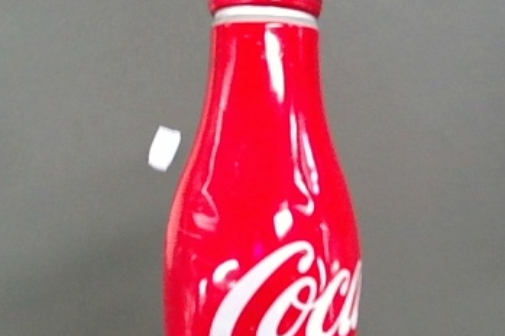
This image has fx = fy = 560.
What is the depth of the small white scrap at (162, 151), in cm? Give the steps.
Physical size ≈ 3.3 cm
Edges: (156, 170), (170, 130)
Apparent size = √((170 − 156)² + (170 − 130)²) = 42 px
Distance from the camera = focal length × physical size / apparent size = 560 × 3.3 / 42 = 44.0 cm
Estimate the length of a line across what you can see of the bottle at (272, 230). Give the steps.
Physical size ≈ 4.6 cm
Edges: (167, 230), (356, 230)
Apparent size = 356 − 167 = 189 px
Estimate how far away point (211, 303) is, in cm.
12.6
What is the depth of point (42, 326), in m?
0.450
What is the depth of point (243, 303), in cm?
12.4
